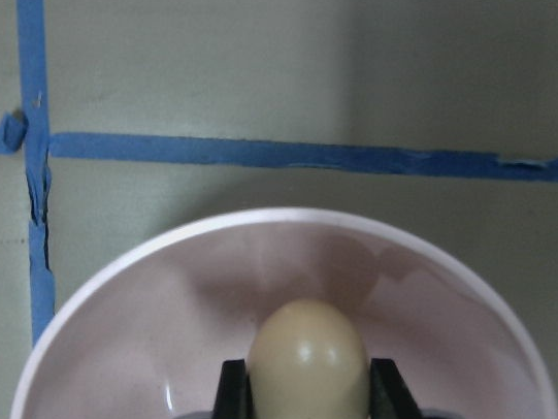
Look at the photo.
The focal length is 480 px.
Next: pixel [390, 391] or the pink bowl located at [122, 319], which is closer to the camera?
pixel [390, 391]
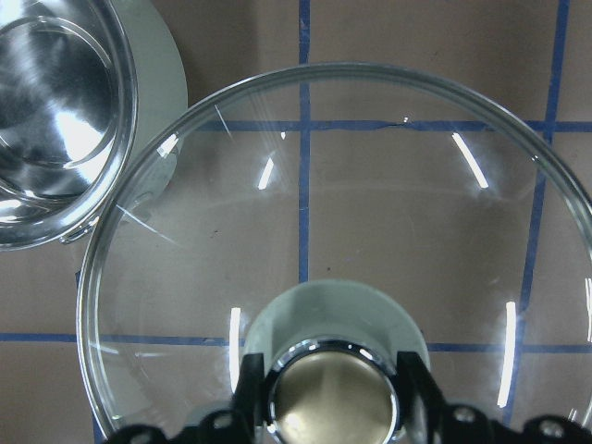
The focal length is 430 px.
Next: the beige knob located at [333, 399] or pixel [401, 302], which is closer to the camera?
beige knob located at [333, 399]
